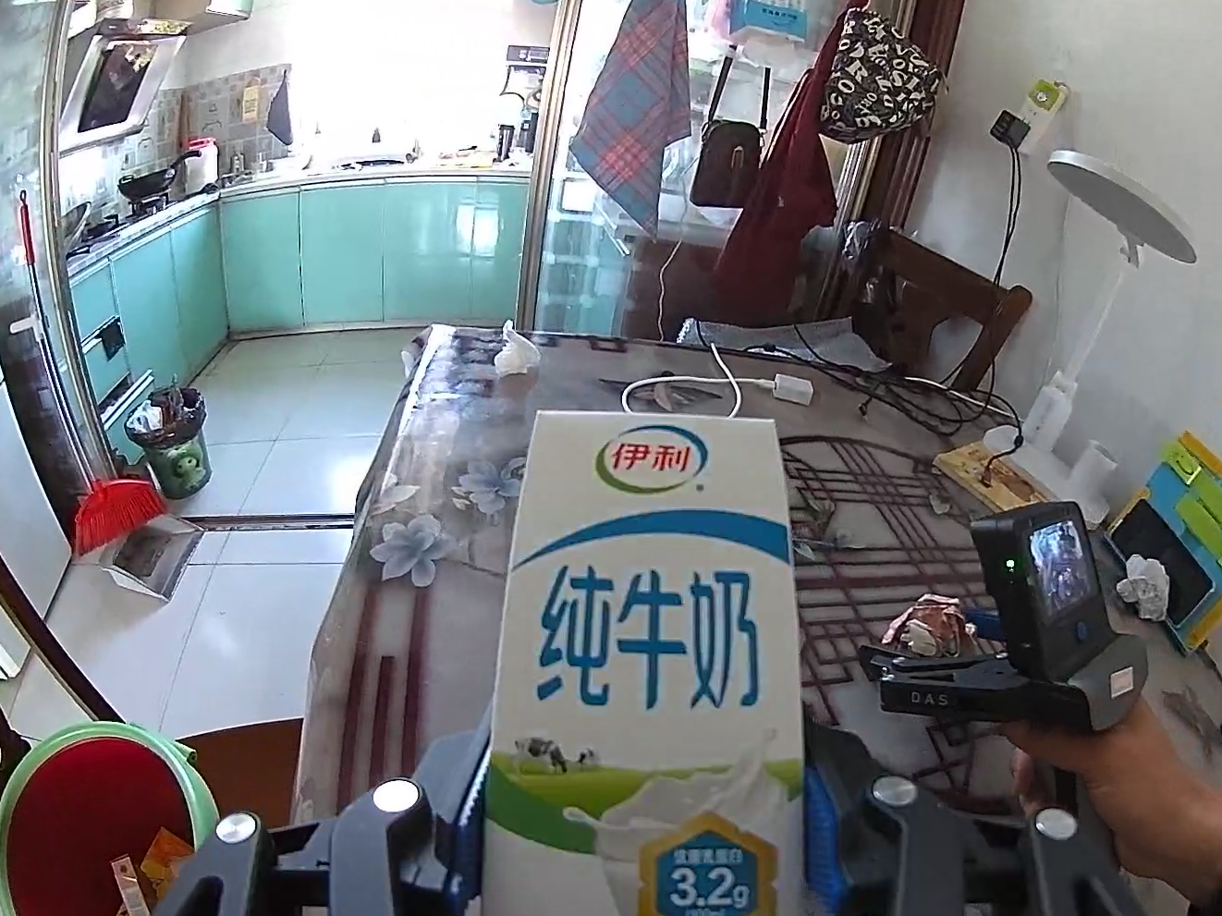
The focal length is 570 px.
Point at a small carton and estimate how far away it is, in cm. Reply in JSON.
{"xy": [643, 779], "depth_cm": 8.4}
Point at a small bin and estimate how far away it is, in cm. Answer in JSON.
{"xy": [177, 454], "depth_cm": 123.7}
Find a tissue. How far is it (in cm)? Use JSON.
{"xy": [520, 354], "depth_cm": 56.2}
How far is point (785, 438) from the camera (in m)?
0.569
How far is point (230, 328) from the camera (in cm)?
207.1
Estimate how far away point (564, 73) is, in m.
0.787
